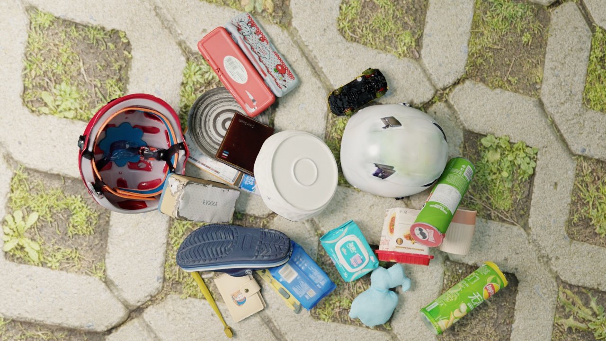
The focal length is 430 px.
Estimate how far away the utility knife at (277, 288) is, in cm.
101.7
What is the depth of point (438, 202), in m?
0.943
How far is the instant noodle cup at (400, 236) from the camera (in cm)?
101.2
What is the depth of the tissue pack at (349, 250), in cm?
101.8
